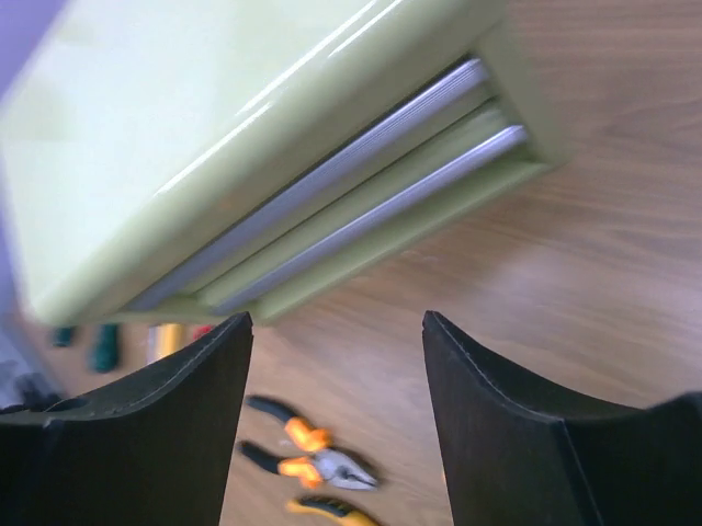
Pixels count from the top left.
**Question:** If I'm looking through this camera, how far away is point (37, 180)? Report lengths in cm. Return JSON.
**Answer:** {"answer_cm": 23.4}

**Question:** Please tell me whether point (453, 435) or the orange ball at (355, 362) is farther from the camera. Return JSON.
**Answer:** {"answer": null}

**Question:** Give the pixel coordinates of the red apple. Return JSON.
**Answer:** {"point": null}

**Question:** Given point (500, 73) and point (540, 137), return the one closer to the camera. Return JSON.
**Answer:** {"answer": "point (500, 73)"}

